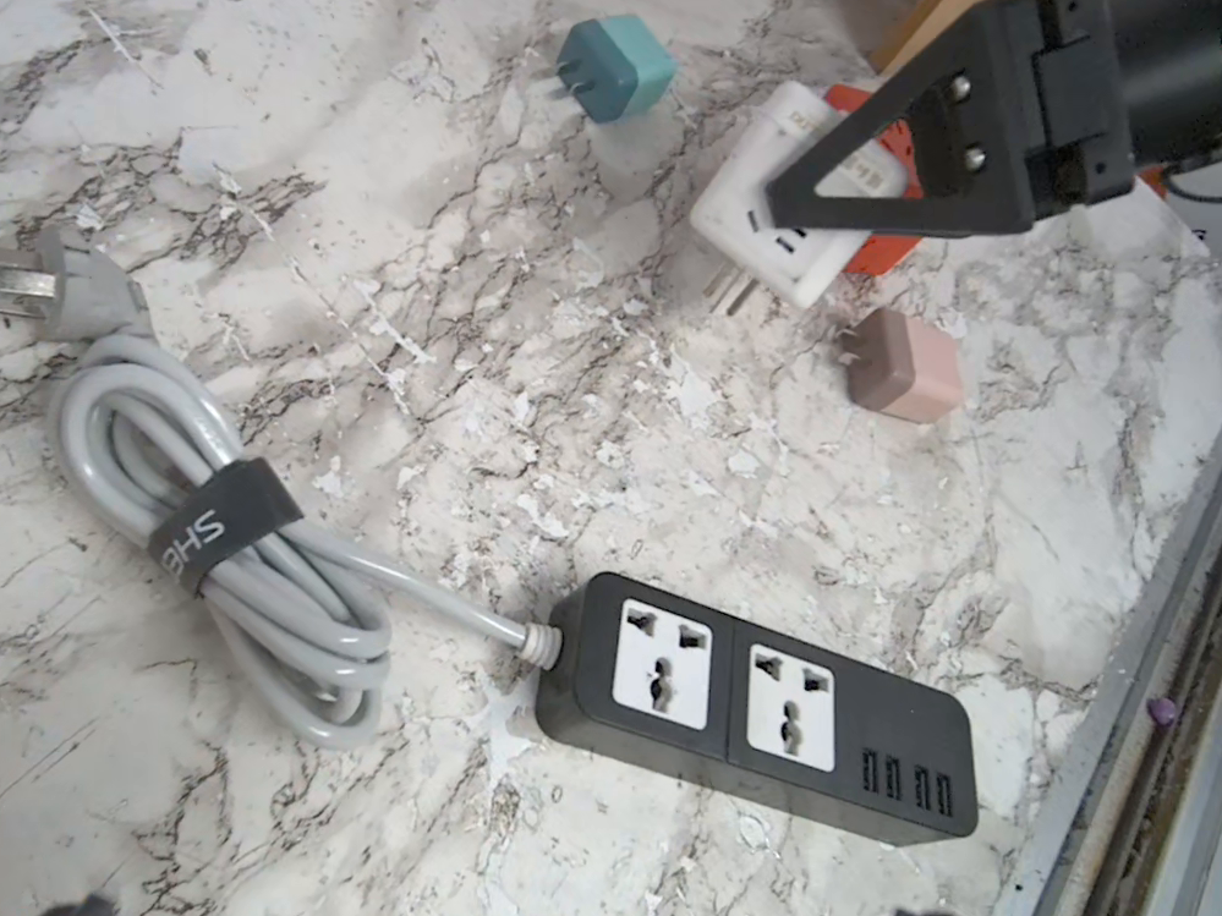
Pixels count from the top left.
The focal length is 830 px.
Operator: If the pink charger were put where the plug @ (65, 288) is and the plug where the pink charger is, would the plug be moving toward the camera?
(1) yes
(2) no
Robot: 2
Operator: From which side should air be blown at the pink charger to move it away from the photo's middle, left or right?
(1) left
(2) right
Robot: 1
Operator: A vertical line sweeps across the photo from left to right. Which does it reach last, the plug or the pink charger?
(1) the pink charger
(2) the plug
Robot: 1
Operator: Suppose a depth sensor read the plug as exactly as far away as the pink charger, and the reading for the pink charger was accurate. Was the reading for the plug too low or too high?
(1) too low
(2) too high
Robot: 2
